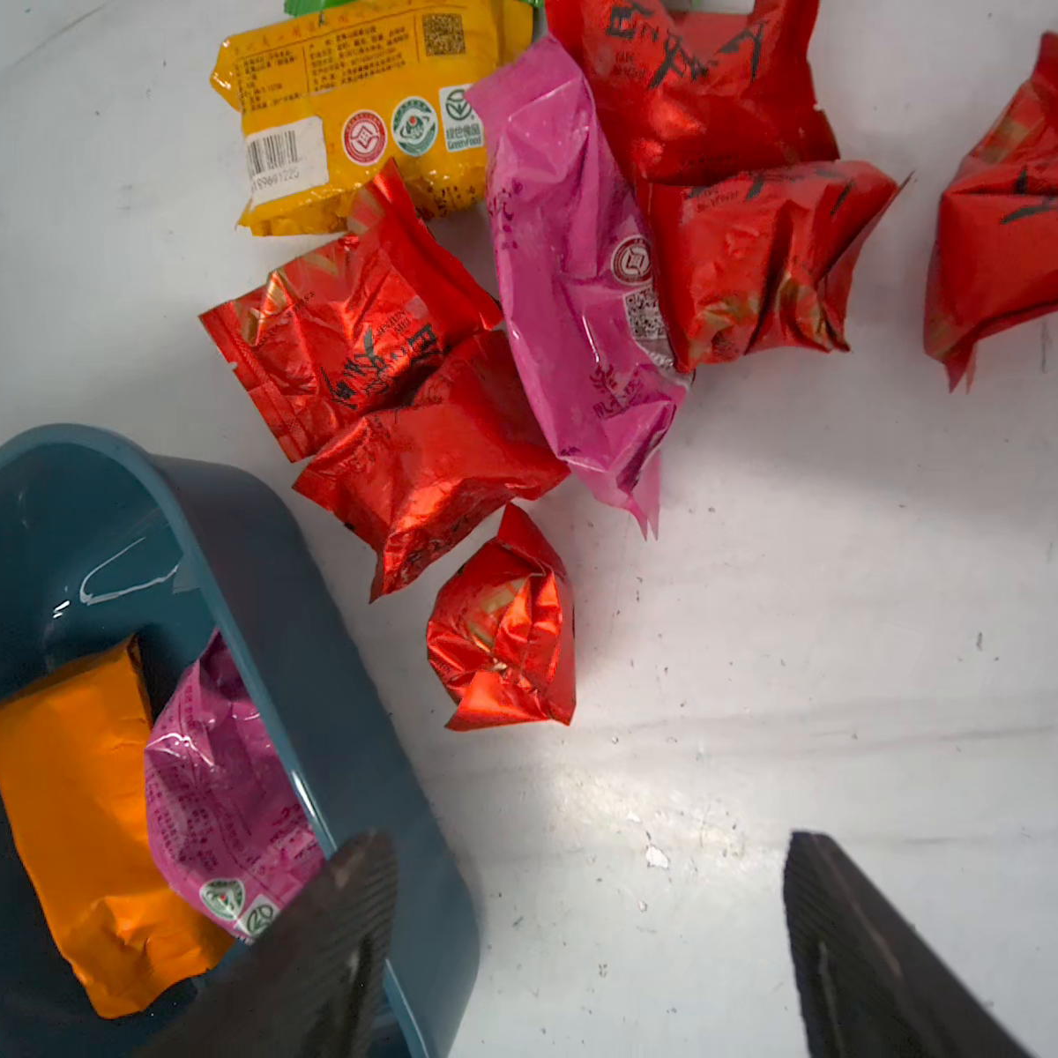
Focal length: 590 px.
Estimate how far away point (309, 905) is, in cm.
7.5
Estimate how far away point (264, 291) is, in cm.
18.5
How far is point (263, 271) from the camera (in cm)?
22.9
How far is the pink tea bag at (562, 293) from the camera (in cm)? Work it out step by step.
True size ≈ 4.2 cm
Opposite edges: (504, 309), (651, 270)
Size in pixels = sqrt((651 - 504)^2 + (309 - 270)^2) = 152 px
Distance = focal length * true size / size in pixels = 590 * 4.2 / 152 = 16.3 cm
